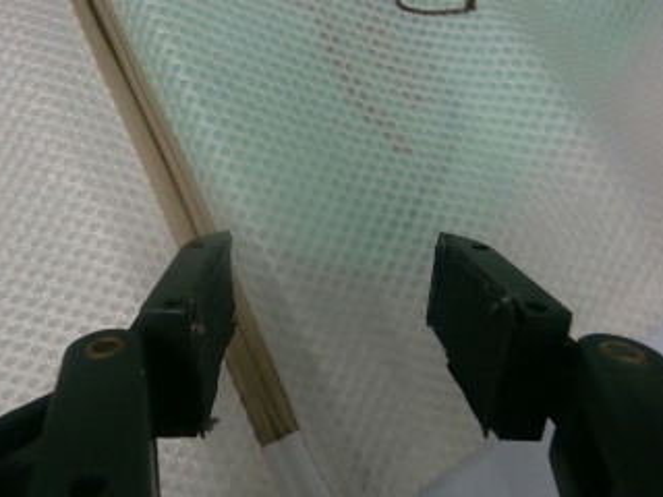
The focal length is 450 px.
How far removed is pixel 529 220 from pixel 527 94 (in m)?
0.045

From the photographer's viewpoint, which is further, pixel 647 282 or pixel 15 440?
pixel 647 282

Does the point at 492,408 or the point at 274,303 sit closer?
the point at 492,408

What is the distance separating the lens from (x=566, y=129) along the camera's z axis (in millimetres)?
161

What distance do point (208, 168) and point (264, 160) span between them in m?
0.018

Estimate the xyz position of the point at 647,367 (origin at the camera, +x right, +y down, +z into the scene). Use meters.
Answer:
(0.043, 0.016, 0.066)

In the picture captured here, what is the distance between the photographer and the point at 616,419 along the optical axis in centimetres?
5.7

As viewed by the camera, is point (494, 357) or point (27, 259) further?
point (27, 259)

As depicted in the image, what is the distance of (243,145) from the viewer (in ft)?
0.460

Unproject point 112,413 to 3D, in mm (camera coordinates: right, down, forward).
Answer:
(-27, 21, 54)

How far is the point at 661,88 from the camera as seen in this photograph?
0.178 metres

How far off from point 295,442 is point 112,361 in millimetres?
75

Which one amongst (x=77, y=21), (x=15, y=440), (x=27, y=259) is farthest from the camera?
(x=77, y=21)

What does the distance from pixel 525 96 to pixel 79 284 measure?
15.8cm

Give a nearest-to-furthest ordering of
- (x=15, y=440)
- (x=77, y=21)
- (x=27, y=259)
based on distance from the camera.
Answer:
(x=15, y=440) < (x=27, y=259) < (x=77, y=21)

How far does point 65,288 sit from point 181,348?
78 millimetres

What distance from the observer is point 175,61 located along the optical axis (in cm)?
14.1

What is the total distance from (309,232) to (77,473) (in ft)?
0.327

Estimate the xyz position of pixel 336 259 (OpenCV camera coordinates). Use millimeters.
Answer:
(1, 3, 139)

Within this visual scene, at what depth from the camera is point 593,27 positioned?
178mm

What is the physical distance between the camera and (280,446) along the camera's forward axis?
0.125 metres

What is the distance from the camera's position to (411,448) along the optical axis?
0.131m

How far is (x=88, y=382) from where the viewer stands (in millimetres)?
59
